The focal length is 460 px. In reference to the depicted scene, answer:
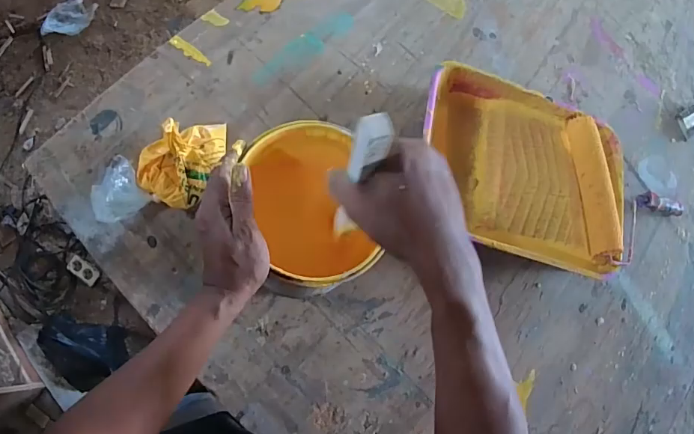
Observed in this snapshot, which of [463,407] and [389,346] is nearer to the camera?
[463,407]

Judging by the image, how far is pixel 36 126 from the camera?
1.378 meters

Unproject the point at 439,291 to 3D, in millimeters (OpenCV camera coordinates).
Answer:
(70, 55, 334)

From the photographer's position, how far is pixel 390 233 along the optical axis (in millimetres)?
348

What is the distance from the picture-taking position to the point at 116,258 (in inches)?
23.80

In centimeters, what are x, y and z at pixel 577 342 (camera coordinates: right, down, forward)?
(40.3, 21.0, 69.8)

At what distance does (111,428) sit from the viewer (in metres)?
0.339

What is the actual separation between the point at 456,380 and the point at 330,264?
0.262 metres

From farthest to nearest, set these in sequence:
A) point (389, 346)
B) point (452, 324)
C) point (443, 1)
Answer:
point (443, 1) > point (389, 346) > point (452, 324)

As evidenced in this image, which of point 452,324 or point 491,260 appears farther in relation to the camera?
point 491,260

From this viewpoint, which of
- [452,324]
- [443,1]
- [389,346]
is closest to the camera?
[452,324]

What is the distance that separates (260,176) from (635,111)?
0.818 meters

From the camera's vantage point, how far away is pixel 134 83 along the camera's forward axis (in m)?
0.674

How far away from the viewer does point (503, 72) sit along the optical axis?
810mm

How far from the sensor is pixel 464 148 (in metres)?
0.732

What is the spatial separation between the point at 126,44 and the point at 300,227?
1362 mm

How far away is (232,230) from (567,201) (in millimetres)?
564

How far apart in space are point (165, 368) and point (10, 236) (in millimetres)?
1289

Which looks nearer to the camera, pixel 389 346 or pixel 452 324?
pixel 452 324

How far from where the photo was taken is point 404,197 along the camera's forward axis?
1.119 feet

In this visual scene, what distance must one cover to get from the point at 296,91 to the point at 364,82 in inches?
4.56

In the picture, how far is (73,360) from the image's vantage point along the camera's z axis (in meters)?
1.170

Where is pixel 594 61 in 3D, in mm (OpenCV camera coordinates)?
(554, -322, 858)
